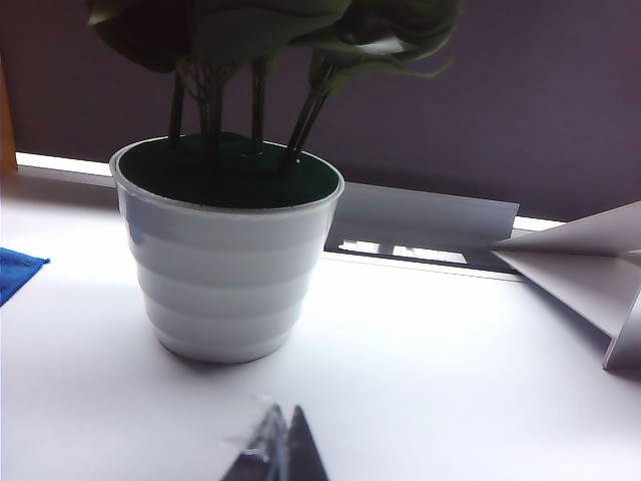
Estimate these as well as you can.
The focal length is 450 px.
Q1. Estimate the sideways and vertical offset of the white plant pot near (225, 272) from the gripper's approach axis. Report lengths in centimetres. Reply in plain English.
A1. The sideways and vertical offset from the gripper's axis to the white plant pot near (225, 272) is 5.8 cm to the left and 7.7 cm down.

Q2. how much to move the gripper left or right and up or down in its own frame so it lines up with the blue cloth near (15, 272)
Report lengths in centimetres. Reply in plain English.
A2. The sideways and vertical offset from the gripper's axis to the blue cloth near (15, 272) is 26.9 cm to the left and 13.9 cm down.

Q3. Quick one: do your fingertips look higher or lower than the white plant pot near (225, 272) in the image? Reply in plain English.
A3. In the image, the fingertips appear lower than the white plant pot near (225, 272).

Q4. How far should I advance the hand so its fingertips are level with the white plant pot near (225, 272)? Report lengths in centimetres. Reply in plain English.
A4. The white plant pot near (225, 272) lies ahead of the gripper tips, along the gripper axis, by 17.8 cm.

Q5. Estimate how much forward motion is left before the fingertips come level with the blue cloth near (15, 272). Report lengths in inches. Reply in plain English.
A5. Along where the gripper points, the separation between its tips and the blue cloth near (15, 272) is 10.7 in.

